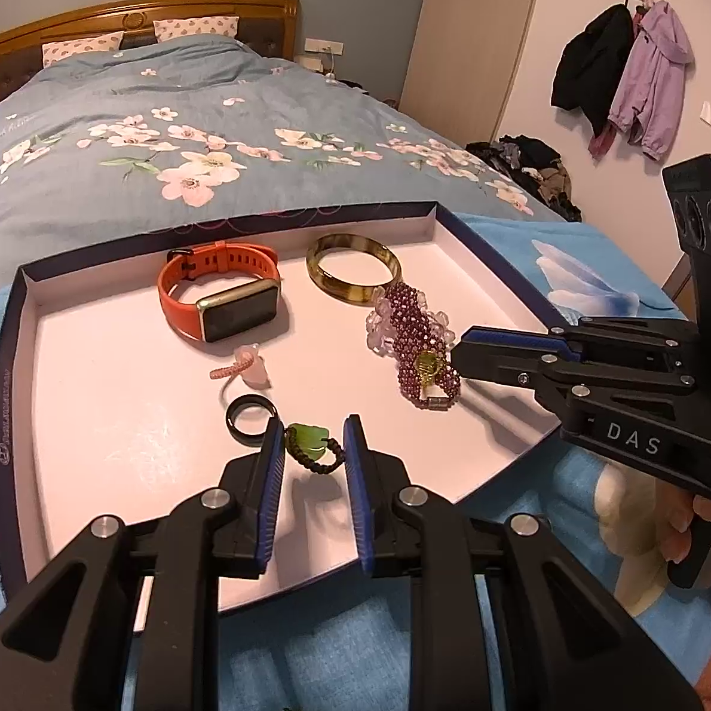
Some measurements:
Can I get the width of the watch?
6.0cm.
I'd like the distance from the camera to the watch.
17.2cm.
